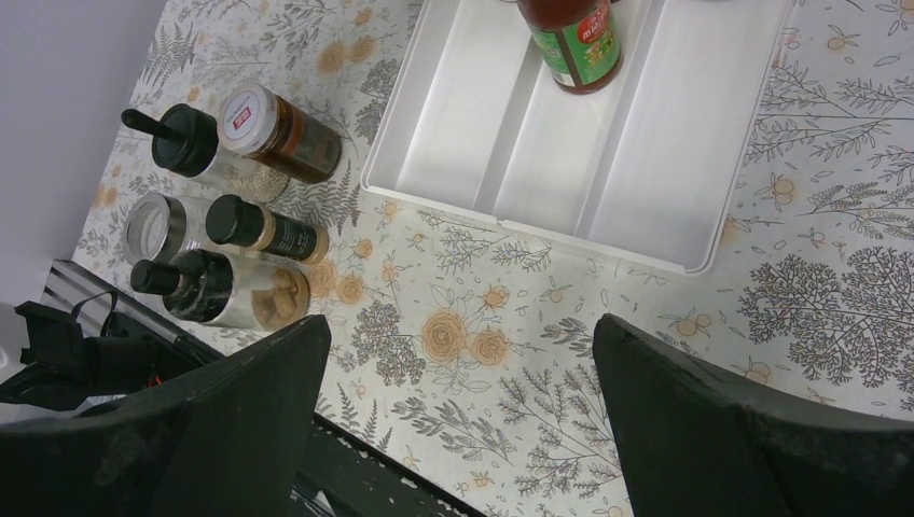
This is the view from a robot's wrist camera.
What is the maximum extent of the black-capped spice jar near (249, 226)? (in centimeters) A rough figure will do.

Roughly 11 cm.

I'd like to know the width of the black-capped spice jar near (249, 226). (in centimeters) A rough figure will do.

Roughly 3 cm.

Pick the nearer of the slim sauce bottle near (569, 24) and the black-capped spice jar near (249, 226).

The slim sauce bottle.

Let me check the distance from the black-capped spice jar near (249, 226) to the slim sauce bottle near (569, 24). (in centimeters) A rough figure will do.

Roughly 28 cm.

